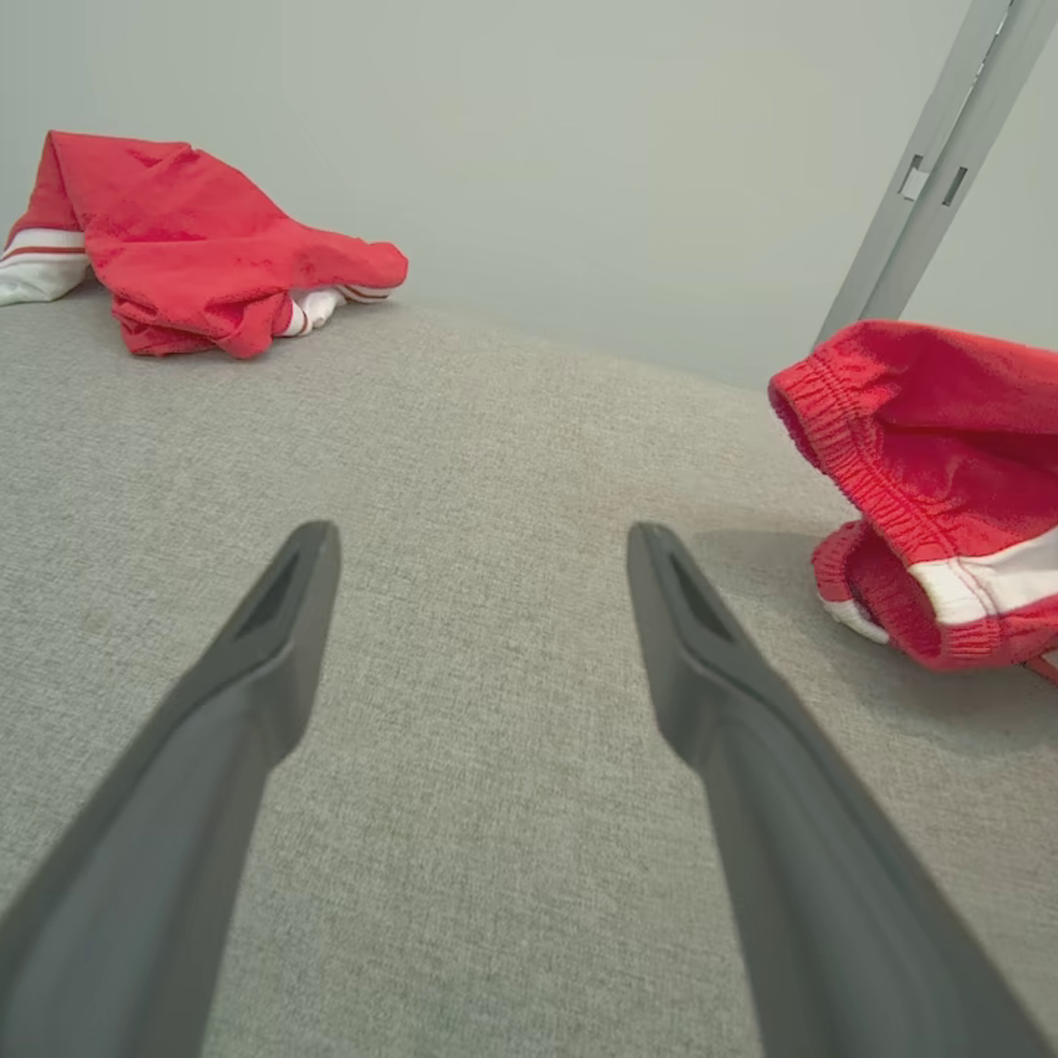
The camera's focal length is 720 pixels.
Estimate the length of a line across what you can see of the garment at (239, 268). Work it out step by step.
Actual size: about 20.0 cm
Endpoints: (25, 212), (364, 302)
Size in pixels = sqrt((364 - 25)^2 + (302 - 212)^2) = 351 px
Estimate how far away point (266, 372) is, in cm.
36.4
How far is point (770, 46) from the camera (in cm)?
62.5
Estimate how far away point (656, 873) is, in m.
0.191
